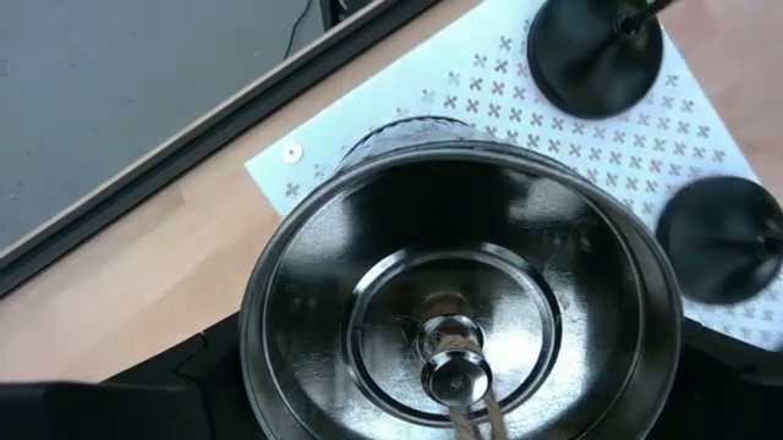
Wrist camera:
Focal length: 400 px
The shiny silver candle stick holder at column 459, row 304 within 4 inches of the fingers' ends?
yes
